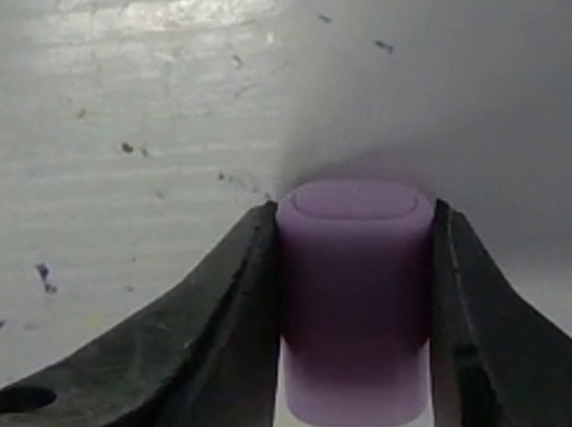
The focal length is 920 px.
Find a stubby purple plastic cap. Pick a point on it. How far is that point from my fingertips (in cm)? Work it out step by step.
Where the fingertips would meet: at (357, 233), depth: about 14.9 cm
Stubby purple plastic cap: at (358, 239), depth: about 13.2 cm
Ahead = object depth - fingertip depth = 13.2 - 14.9 = -1.7 cm
Right of the fingertips: about 0.1 cm
Down from the fingertips: about -0.1 cm
Distance = sqrt(ahead^2 + right^2 + down^2) = sqrt((-1.7)^2 + 0.1^2 + (-0.1)^2) = 1.7 cm
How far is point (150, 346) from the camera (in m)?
0.090
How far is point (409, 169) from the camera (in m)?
0.152
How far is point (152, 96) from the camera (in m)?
0.148
